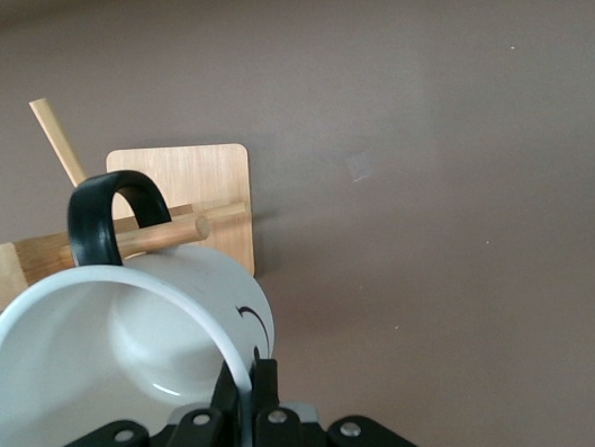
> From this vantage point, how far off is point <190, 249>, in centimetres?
Its depth is about 19.9 cm.
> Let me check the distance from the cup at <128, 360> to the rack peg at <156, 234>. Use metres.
The distance is about 0.072 m.
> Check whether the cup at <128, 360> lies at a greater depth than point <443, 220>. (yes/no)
no
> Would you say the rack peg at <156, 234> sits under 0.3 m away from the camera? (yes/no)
yes
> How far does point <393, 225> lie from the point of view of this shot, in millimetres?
Depth: 505 mm.
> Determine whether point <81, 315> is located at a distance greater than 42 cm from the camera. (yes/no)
no
